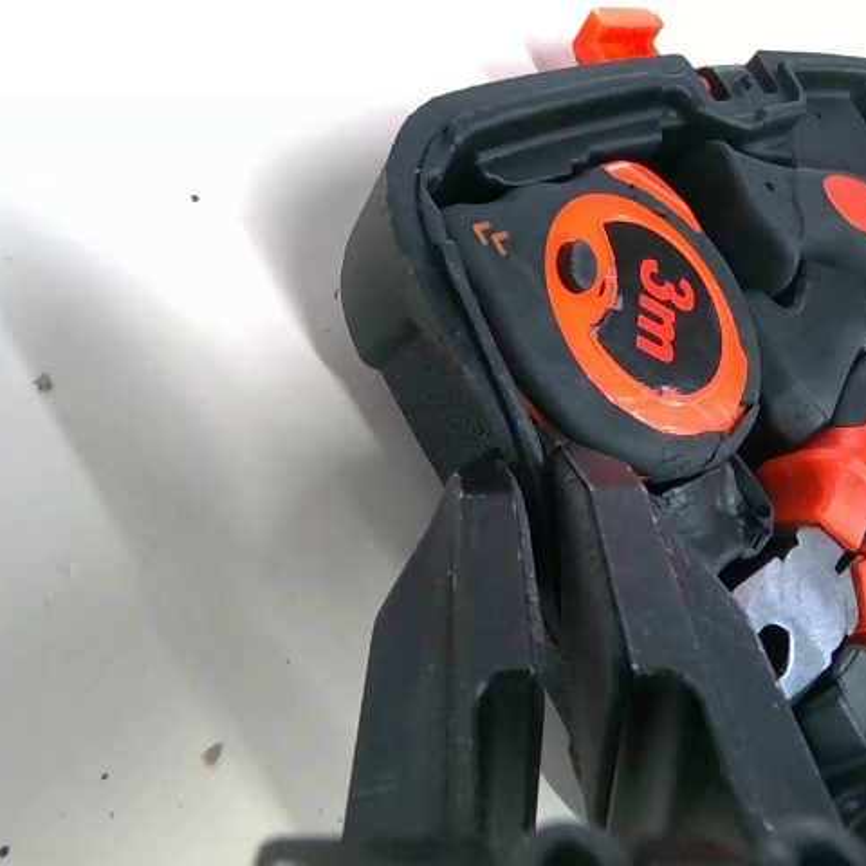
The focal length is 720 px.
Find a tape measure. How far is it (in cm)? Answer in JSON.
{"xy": [612, 305], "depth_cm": 11.3}
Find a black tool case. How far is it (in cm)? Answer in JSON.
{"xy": [529, 594], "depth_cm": 6.9}
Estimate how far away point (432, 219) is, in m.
0.10
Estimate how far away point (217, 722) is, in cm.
10.2
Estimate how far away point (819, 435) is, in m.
0.14
